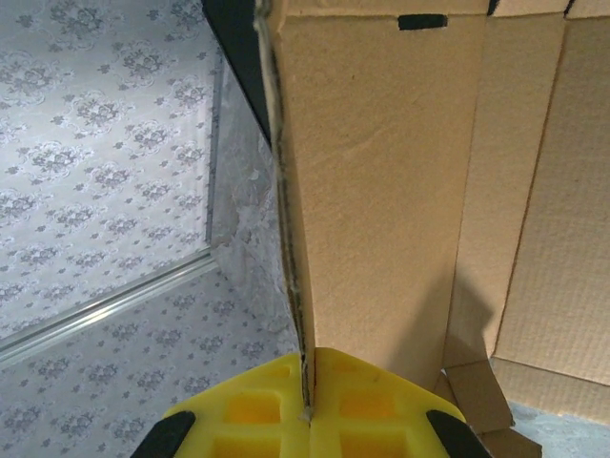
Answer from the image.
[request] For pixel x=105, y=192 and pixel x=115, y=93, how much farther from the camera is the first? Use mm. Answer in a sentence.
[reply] It's 102 millimetres deeper.
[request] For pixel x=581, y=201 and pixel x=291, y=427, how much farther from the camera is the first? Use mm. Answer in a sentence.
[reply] It's 123 millimetres deeper.
